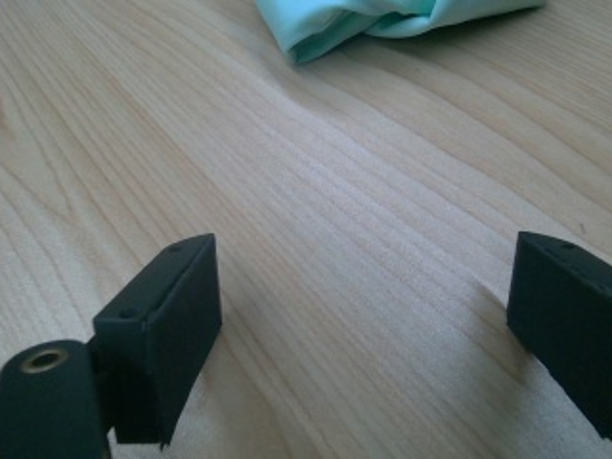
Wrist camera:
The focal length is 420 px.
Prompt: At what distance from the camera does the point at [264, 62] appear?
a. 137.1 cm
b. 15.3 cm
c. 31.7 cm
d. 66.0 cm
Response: b.

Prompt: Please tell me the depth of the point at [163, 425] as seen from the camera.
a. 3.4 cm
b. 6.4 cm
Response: b.

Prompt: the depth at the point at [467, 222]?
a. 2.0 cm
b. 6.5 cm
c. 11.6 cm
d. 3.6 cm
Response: c.

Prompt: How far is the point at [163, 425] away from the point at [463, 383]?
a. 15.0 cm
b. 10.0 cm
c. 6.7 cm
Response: c.

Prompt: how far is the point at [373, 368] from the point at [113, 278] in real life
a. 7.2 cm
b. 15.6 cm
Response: a.

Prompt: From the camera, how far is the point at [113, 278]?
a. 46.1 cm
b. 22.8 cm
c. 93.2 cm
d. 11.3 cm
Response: d.

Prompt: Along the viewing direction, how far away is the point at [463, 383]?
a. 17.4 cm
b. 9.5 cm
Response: b.

